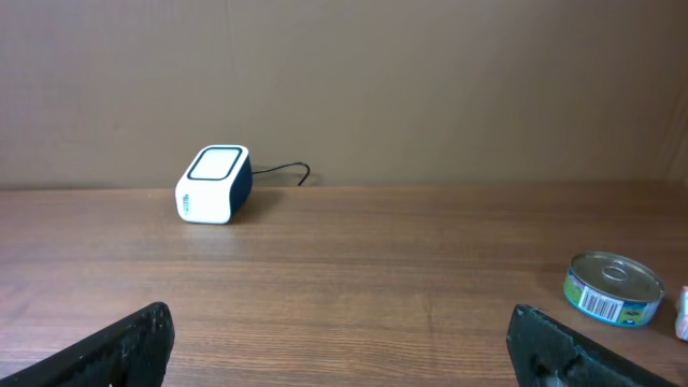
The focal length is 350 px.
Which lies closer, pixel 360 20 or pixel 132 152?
pixel 360 20

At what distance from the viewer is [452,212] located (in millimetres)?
536

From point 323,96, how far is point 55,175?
0.569m

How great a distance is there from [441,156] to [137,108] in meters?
0.555

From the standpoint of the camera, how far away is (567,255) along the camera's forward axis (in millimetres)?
429

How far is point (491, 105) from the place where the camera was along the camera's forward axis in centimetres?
58.2

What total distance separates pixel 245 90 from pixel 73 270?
36.3 cm

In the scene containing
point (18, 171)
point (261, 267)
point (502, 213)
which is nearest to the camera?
point (261, 267)

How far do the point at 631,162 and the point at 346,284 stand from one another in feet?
1.856

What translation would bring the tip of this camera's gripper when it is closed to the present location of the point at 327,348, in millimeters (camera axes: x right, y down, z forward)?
(-12, 108, 223)

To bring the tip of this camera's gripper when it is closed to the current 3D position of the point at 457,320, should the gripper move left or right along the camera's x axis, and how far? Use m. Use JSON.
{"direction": "right", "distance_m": 0.114}

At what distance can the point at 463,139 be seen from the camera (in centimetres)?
60.9

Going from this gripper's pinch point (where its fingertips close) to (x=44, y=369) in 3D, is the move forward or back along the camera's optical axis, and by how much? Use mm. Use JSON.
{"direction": "back", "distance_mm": 36}

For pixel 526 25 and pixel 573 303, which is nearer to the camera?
pixel 573 303

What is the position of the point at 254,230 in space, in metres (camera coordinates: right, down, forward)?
(-0.127, 0.056, 0.514)

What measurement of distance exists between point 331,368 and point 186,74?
52.8 cm

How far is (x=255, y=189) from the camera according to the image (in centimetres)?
64.9

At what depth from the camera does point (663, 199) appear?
21.70 inches

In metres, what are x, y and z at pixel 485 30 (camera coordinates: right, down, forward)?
(0.224, -0.251, 0.537)

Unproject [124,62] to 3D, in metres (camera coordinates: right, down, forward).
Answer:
(-0.372, -0.222, 0.594)

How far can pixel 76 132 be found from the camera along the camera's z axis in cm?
65.3

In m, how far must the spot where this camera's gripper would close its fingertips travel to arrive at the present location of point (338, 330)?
0.260

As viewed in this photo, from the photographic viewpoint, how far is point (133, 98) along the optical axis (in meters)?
0.619

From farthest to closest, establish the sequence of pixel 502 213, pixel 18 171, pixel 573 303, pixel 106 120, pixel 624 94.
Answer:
pixel 18 171 → pixel 106 120 → pixel 624 94 → pixel 502 213 → pixel 573 303

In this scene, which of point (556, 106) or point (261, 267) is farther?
point (556, 106)

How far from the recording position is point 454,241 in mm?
466

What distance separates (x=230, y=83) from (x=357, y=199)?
29.4 centimetres
